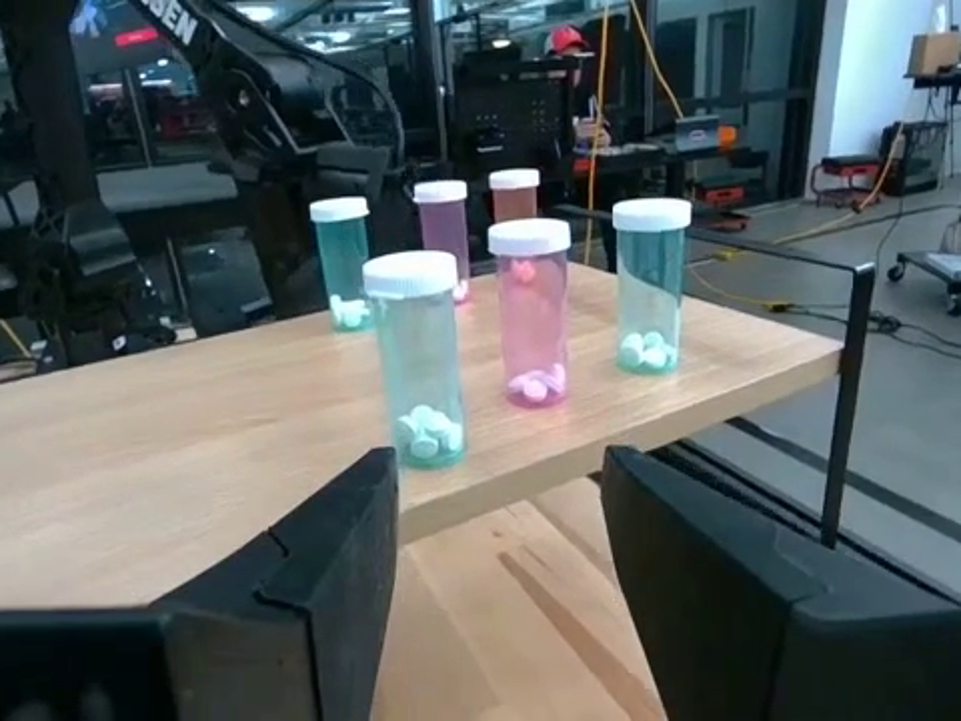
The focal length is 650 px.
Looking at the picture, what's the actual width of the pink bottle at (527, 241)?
1in
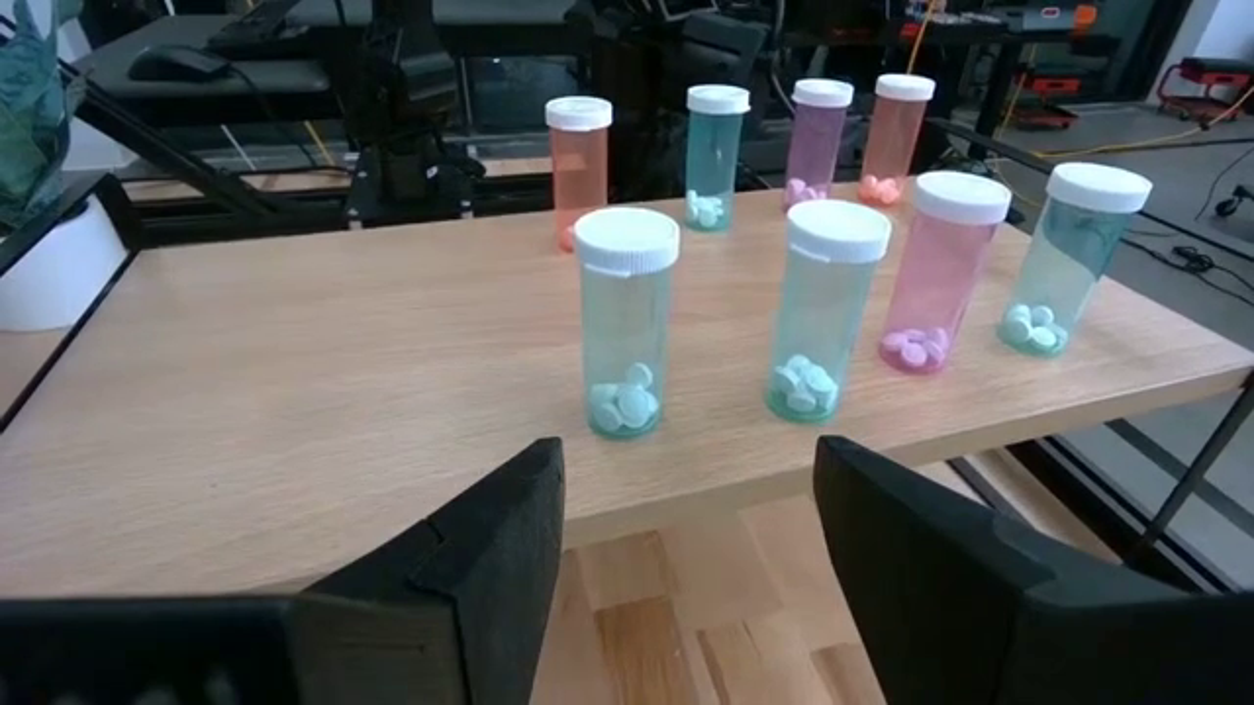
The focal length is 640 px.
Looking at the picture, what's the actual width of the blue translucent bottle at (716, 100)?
1in
